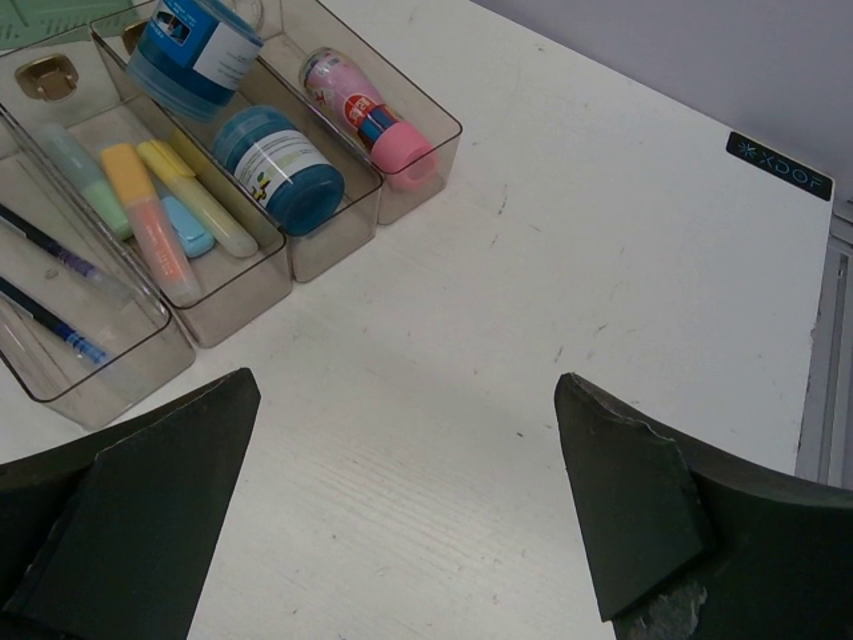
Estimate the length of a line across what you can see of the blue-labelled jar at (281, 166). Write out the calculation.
Actual size ~ 5.2 cm
Edge pixels: (252, 194), (308, 141)
Apparent size = sqrt((308 - 252)**2 + (194 - 141)**2) = 77 px
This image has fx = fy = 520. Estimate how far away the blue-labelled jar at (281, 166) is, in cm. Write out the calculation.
Distance from the camera = focal length * actual size / apparent size = 520 * 5.2 / 77 = 35.1 cm
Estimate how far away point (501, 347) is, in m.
0.377
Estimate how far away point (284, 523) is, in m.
0.306
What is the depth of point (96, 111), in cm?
40.7
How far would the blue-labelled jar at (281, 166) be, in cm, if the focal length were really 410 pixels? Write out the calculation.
Distance from the camera = focal length * actual size / apparent size = 410 * 5.2 / 77 = 27.7 cm
